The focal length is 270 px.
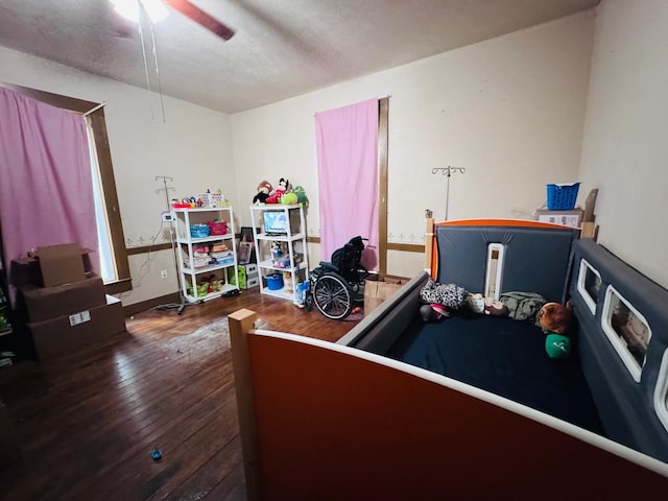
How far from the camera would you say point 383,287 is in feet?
8.93

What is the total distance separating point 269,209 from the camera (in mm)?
3482

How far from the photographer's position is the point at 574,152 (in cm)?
212

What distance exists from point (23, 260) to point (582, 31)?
15.4ft

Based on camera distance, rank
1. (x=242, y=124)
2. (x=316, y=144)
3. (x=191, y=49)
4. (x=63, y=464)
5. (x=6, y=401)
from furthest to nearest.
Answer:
(x=242, y=124), (x=316, y=144), (x=191, y=49), (x=6, y=401), (x=63, y=464)

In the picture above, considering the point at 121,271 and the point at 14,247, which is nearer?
the point at 14,247

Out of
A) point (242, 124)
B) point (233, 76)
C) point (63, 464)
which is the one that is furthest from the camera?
point (242, 124)

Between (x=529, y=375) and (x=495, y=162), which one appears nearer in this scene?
(x=529, y=375)

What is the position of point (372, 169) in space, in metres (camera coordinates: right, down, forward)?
(0.42, -0.89, 3.00)

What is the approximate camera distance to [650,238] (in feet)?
3.25

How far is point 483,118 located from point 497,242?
3.90 ft

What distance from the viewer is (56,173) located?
2.47 metres

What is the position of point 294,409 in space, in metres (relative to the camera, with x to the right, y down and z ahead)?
(-0.12, 0.47, 0.81)

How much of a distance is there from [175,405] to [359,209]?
2.42 metres

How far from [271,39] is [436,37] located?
1.32m

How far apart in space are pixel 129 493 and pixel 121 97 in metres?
3.46

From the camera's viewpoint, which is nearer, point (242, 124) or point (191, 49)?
point (191, 49)

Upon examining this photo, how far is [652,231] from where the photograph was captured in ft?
3.22

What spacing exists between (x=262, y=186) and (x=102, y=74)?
1881 millimetres

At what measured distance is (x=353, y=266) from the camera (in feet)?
9.46

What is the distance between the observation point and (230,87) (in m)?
3.03

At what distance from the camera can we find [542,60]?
213 centimetres

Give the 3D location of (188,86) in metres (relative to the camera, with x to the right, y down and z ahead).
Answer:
(-1.59, -1.79, 2.97)
